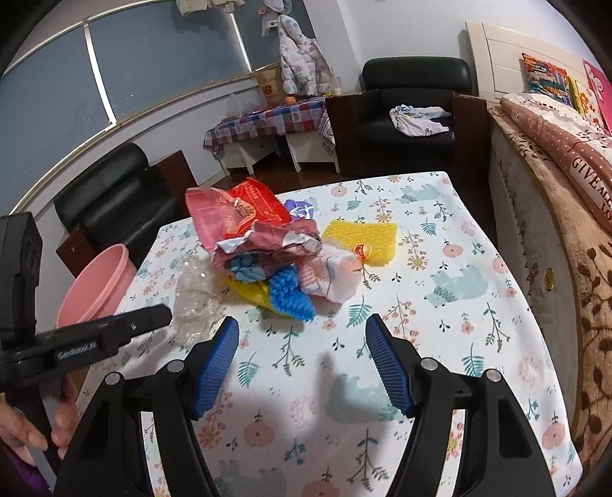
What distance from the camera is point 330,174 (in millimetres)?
1536

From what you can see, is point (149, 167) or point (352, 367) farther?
point (149, 167)

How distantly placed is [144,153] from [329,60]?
61.35 inches

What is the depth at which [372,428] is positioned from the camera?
117 millimetres

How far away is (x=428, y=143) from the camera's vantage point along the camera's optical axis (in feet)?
3.02

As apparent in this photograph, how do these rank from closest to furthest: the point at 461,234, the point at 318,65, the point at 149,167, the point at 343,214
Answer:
the point at 461,234, the point at 343,214, the point at 149,167, the point at 318,65

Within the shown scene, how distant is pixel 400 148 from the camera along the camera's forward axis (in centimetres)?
104.0

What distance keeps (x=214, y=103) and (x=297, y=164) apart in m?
1.12

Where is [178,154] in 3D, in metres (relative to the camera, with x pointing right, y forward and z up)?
(-0.686, 1.063, 0.572)

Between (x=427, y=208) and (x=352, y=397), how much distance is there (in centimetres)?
23.5

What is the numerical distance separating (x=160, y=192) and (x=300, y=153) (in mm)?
1002

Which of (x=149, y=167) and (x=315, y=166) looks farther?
(x=315, y=166)

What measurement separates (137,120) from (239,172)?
1.13 m

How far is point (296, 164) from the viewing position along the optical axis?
1.68m

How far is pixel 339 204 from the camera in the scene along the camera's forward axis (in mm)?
314

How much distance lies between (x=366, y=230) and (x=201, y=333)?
0.647 ft

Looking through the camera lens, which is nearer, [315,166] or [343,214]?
[343,214]

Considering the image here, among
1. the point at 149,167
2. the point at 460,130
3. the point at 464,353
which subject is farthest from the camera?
the point at 149,167

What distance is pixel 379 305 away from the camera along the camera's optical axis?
18.8 cm

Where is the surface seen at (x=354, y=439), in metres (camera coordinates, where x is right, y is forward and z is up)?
(0.032, 0.115, -0.114)

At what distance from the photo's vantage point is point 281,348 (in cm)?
18.2

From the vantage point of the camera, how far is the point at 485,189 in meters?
0.92

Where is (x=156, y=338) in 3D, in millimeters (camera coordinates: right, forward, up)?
(-168, 220, -90)
